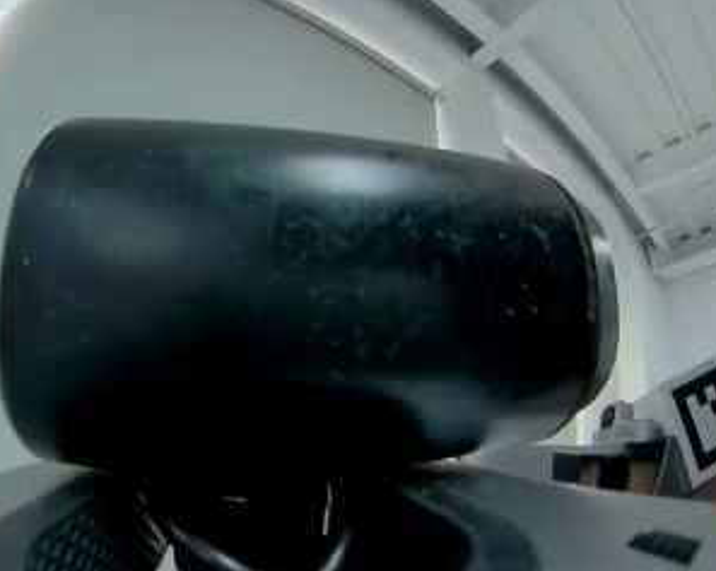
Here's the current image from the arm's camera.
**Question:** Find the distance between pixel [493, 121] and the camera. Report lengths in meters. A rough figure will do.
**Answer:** Approximately 1.65 m.

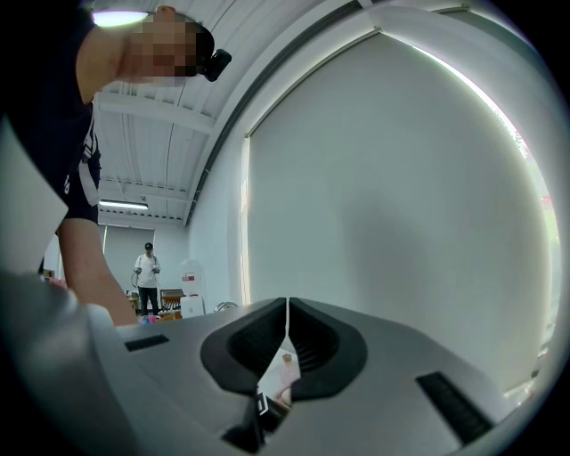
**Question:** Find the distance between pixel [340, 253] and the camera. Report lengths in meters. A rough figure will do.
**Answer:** Approximately 0.52 m.

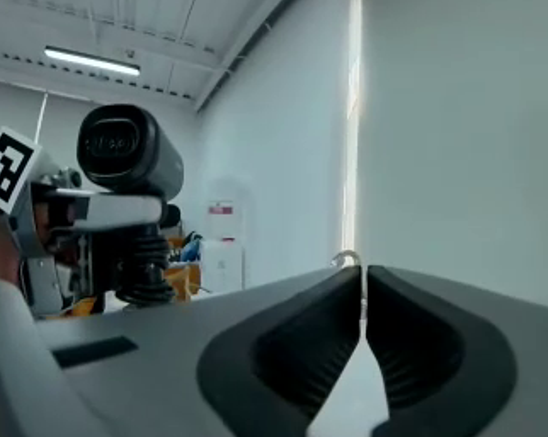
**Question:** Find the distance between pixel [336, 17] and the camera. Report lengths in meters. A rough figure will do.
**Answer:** Approximately 1.15 m.

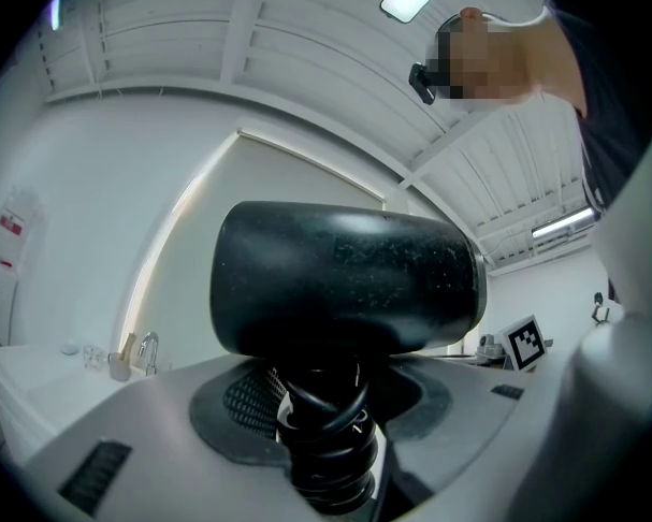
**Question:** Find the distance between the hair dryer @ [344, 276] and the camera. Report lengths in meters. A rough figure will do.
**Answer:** Approximately 0.07 m.

